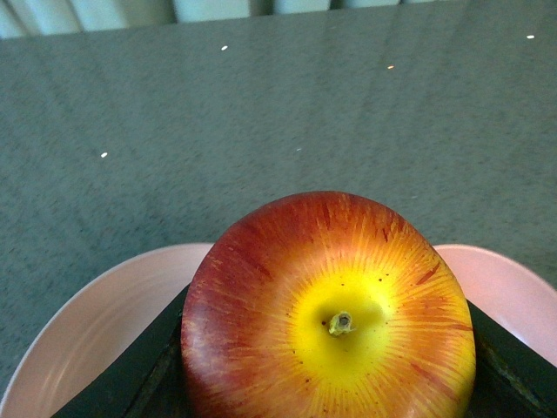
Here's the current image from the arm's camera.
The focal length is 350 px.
* **depth of the apple at (330, 313) (inches):** 2.8
* **depth of the spot at pixel (35, 329) (inches):** 9.0
* **depth of the spot at pixel (485, 228) (inches):** 11.8
* **depth of the spot at pixel (177, 131) (inches):** 13.2
* **depth of the spot at pixel (325, 213) (inches):** 3.0
* **depth of the spot at pixel (116, 116) (inches):** 13.5
* **distance from camera to the spot at pixel (266, 314) (inches):** 2.7
